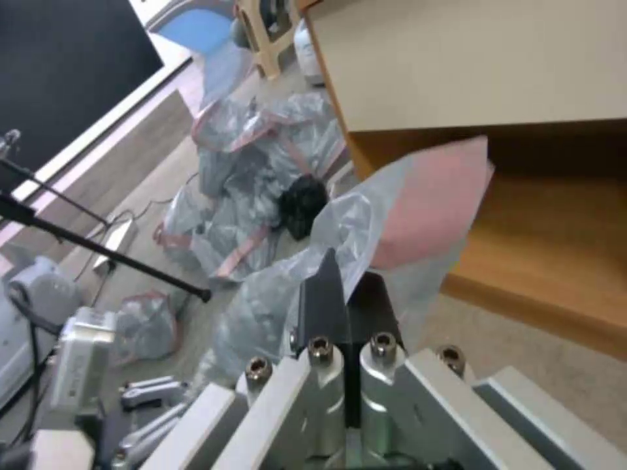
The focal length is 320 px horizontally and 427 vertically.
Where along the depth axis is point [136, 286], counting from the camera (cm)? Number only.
118.9

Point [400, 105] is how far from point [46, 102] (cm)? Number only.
505.3

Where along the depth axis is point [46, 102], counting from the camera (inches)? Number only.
154.1

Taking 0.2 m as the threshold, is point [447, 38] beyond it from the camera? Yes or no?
Yes

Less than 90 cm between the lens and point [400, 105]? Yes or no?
Yes

